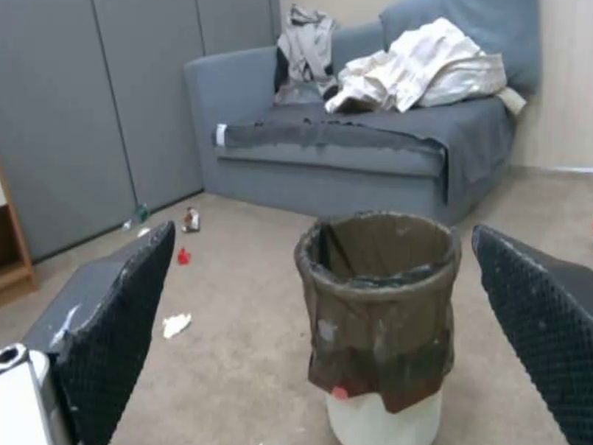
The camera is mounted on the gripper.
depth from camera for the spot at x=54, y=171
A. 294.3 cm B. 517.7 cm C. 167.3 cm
C.
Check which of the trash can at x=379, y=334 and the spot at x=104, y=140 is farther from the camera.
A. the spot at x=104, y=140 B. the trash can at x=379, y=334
A.
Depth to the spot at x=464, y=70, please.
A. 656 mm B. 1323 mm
B.
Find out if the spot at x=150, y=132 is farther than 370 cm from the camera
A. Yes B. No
B.
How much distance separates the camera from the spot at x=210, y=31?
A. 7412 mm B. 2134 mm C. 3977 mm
B.
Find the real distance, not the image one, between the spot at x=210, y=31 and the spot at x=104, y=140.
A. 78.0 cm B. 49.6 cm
A.
